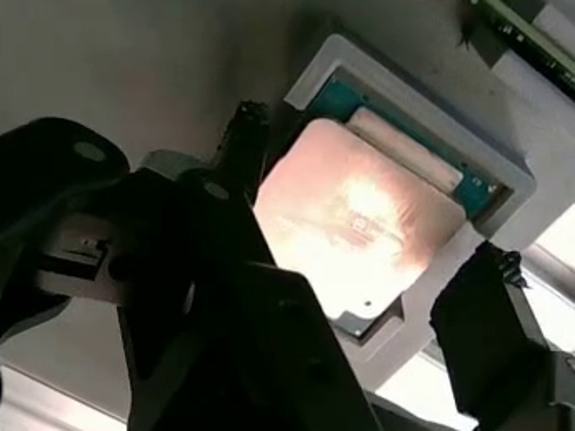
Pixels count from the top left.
point (305, 30) camera range - 144 millimetres.
true distance point (305, 30) to point (82, 145) - 60 millimetres.
point (137, 183) → point (5, 411) length - 145 millimetres.
camera range to point (82, 145) - 106 millimetres.
point (490, 225)/point (5, 411) closer to camera - Point (490, 225).
